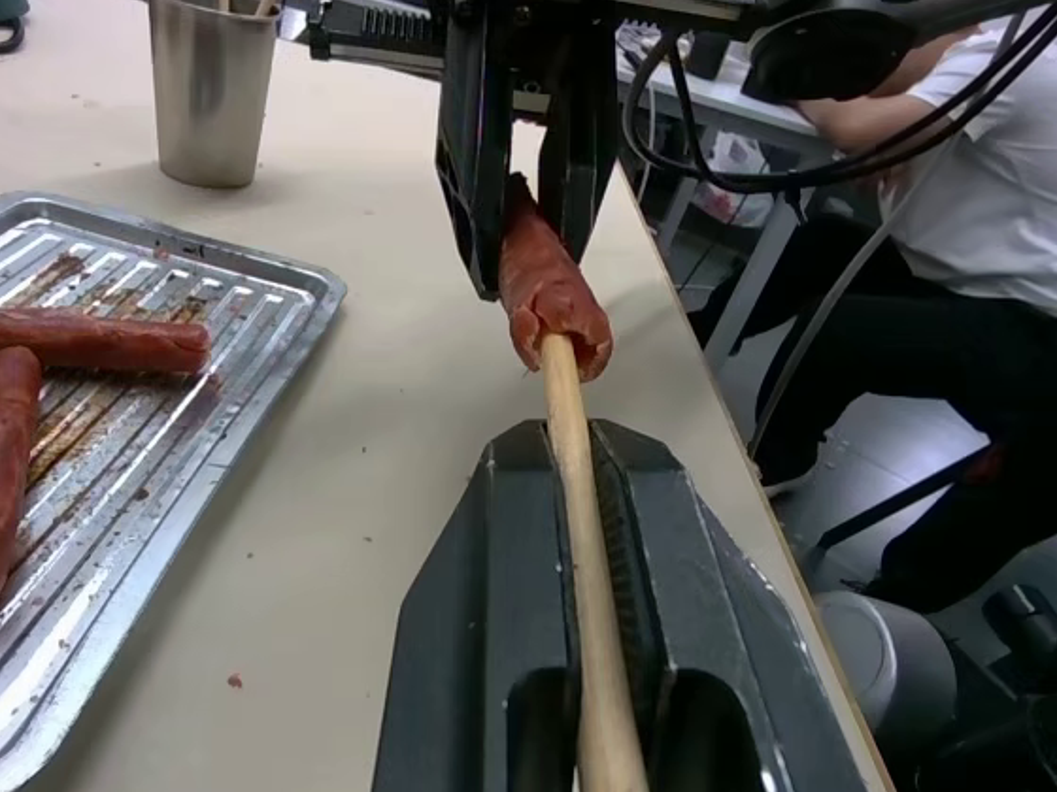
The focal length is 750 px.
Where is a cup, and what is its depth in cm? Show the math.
Position in the image: (208, 80)
Edge pixels: (153, 82), (267, 82)
Size in pixels = 267 - 153 = 114 px
Real size ≈ 5.4 cm
Distance from the camera = focal length * real size / size in pixels = 750 * 5.4 / 114 = 35.5 cm
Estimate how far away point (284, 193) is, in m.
0.406
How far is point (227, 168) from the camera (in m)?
0.387
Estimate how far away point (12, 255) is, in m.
0.280
